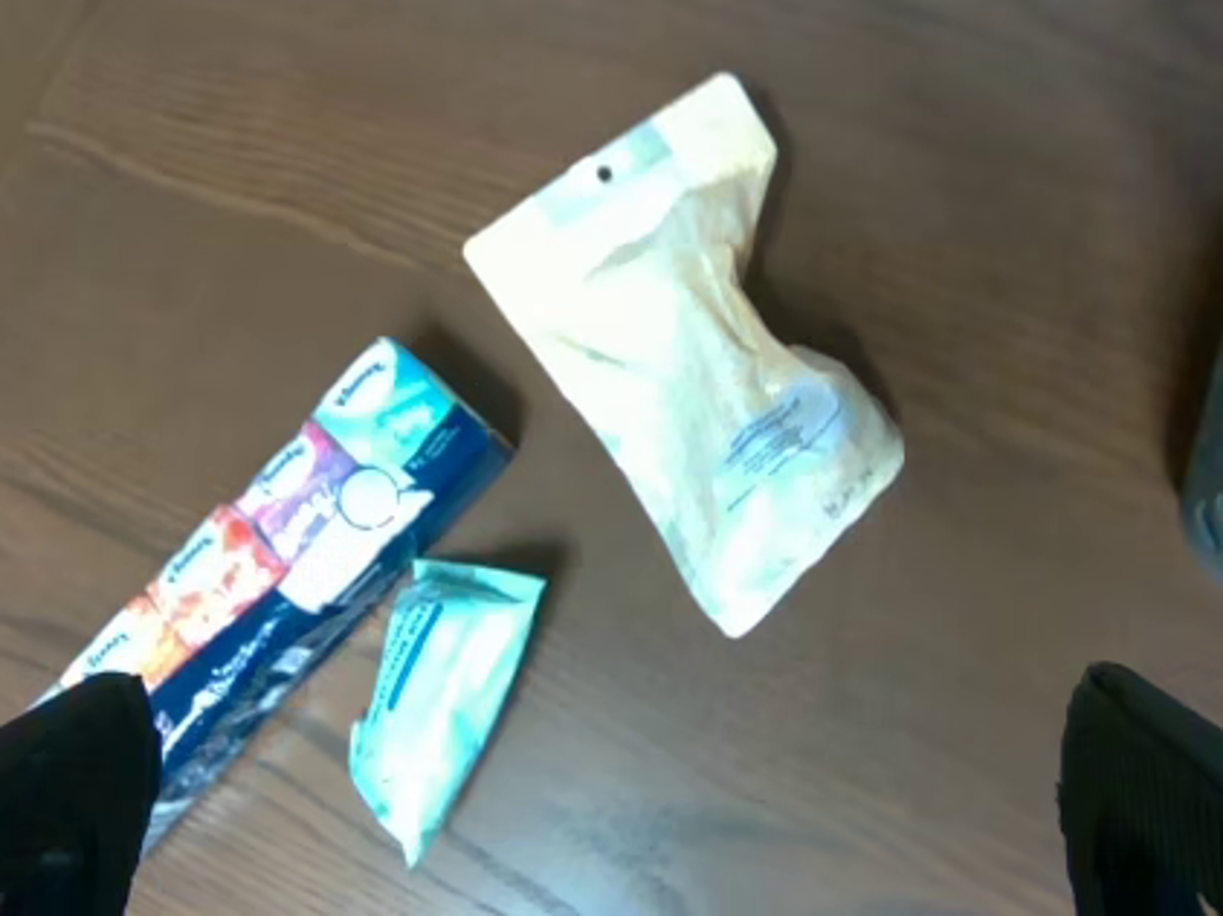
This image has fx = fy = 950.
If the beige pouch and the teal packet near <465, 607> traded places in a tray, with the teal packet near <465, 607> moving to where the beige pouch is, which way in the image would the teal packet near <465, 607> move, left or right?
right
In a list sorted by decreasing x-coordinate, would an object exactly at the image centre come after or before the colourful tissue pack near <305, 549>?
before
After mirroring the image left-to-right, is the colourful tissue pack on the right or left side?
right
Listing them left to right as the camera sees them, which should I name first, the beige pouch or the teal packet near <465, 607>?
the teal packet
